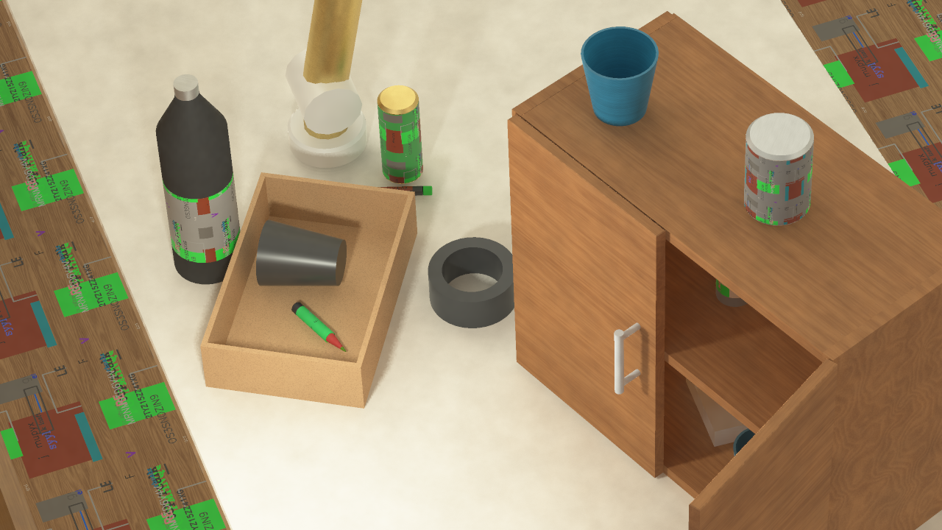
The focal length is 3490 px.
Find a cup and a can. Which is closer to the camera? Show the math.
Cup: at (620, 73), depth ≈ 400.5 cm
Can: at (399, 134), depth ≈ 444.9 cm
Depths: 400.5 < 444.9
Answer: cup
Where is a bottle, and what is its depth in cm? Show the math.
Position in the image: (198, 184)
Endpoints: (162, 183), (233, 174)
Apparent size = √((233 − 162)² + (183 − 174)²) = 72 px
Physical size ≈ 8.7 cm
Distance = focal length × physical size / apparent size = 3490 × 8.7 / 72 = 421.7 cm
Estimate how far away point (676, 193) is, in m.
3.90
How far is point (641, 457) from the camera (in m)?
4.17
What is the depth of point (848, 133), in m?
4.55
